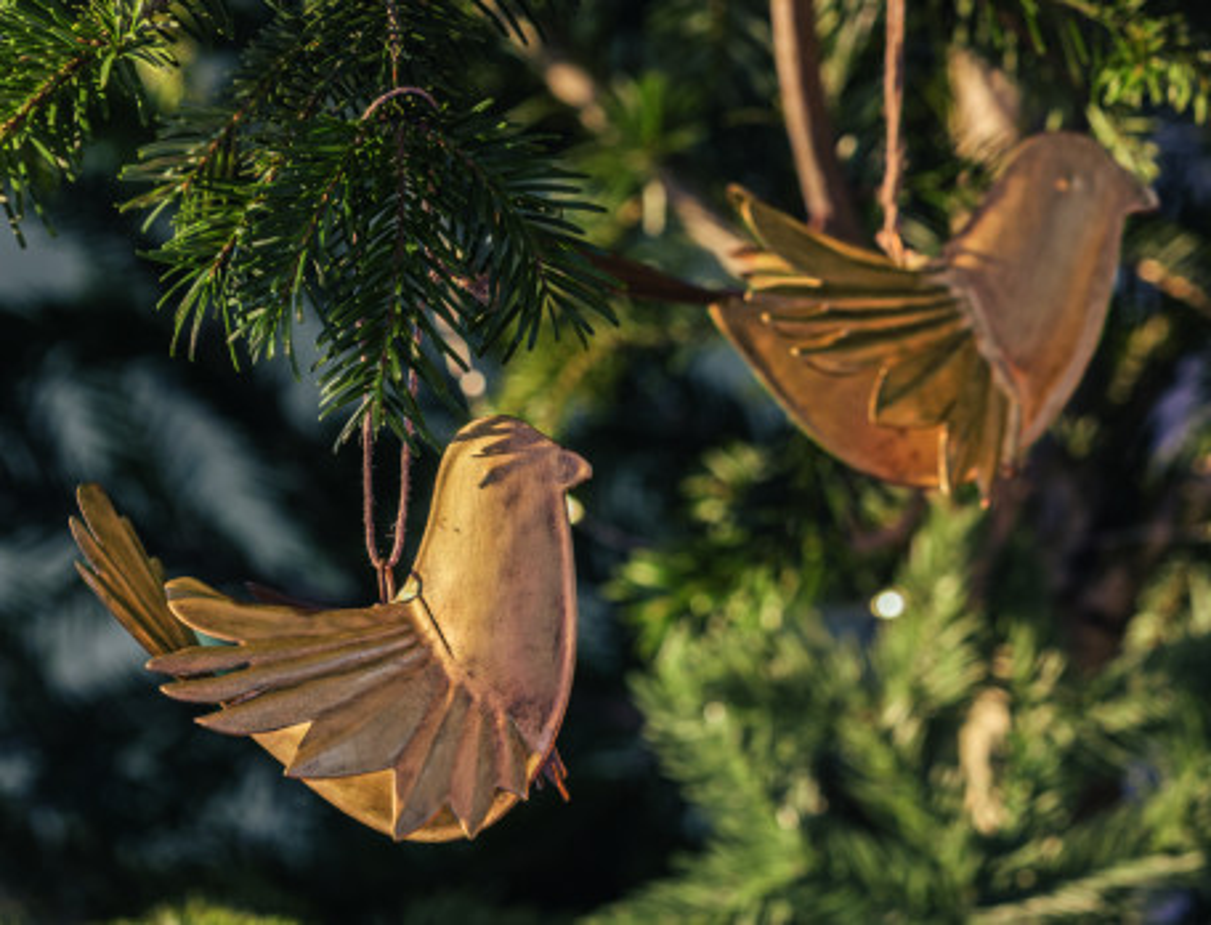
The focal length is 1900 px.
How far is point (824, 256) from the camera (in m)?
0.382
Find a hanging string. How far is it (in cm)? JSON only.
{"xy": [402, 495], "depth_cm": 33.9}
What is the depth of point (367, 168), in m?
0.325
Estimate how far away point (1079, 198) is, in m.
0.401
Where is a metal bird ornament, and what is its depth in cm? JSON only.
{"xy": [397, 663], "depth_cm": 33.3}
